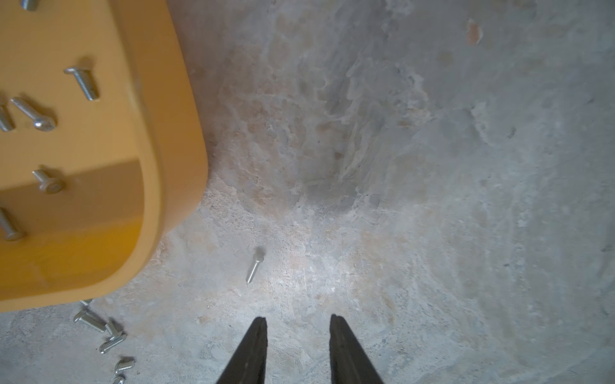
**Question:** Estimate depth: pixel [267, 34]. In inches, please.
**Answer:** Depth: 4.7 in.

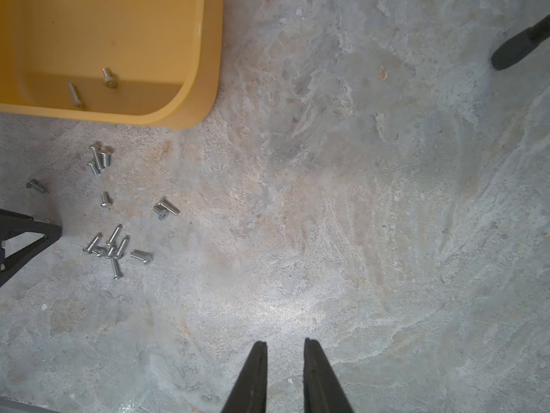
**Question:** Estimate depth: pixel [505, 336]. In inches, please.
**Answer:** Depth: 8.2 in.

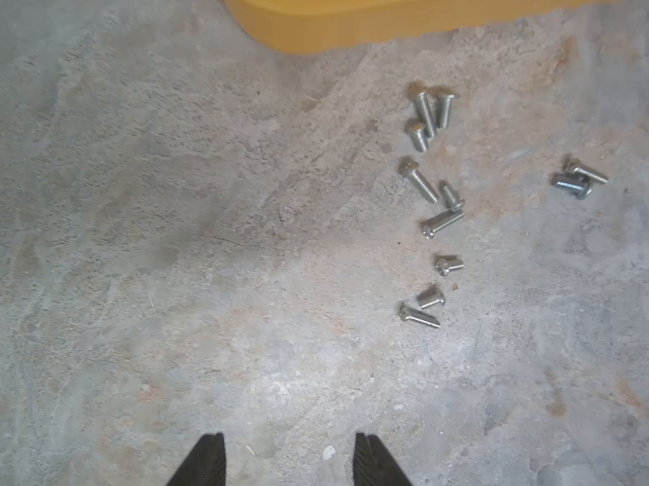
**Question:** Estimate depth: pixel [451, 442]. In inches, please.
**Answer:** Depth: 8.0 in.

